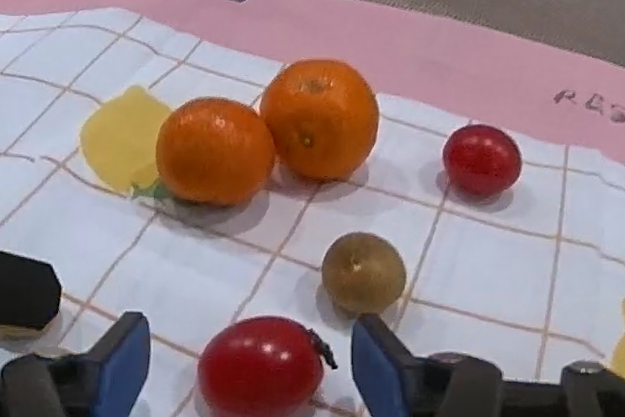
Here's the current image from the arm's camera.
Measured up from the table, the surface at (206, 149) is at 30mm.
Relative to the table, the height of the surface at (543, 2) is 17mm.
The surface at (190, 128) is 34mm above the table.
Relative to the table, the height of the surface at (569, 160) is 0mm.
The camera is 165mm above the table.
